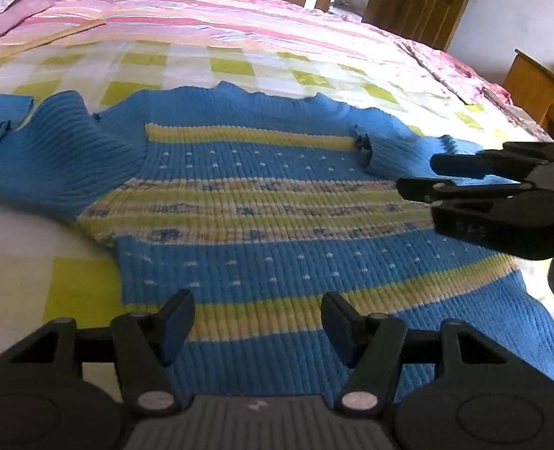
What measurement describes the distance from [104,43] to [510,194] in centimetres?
52.3

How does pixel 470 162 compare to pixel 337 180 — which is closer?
pixel 470 162

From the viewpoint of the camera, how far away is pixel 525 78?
1.304 metres

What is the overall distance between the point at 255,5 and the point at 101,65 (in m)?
0.659

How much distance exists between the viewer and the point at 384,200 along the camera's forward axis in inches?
11.13

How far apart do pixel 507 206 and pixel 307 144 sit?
0.190 meters

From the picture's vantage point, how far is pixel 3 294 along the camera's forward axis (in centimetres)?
14.1

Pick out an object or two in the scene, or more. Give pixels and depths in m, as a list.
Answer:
- blue striped sweater (277,229): 0.225 m
- bed (22,257): 0.159 m

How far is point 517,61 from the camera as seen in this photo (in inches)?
52.69

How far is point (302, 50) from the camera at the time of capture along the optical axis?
578 millimetres

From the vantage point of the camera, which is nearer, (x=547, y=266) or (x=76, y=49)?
(x=547, y=266)

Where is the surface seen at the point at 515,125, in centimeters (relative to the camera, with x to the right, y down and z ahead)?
(64.8, -26.1, 74.5)

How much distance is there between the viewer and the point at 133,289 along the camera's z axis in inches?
6.36

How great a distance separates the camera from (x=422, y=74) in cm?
75.4

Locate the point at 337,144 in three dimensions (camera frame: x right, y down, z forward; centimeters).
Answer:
(5.7, -7.5, 31.9)

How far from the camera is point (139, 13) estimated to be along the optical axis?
0.584 m

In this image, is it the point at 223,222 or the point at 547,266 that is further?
the point at 547,266

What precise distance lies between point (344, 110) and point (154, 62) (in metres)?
0.242
